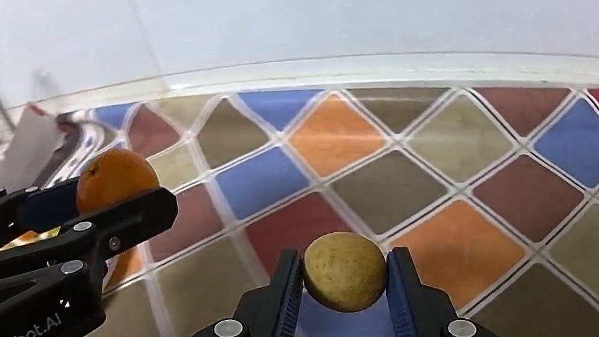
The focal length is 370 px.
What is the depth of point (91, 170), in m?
0.13
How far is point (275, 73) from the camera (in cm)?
35.3
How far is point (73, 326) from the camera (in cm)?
7.4
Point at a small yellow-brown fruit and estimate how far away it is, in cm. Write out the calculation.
Location: (344, 271)
Endpoints: (344, 231), (344, 312)
Size in pixels = 312 − 231 = 81 px
True size ≈ 2.6 cm
Depth = focal length × true size / size in pixels = 370 × 2.6 / 81 = 11.9 cm
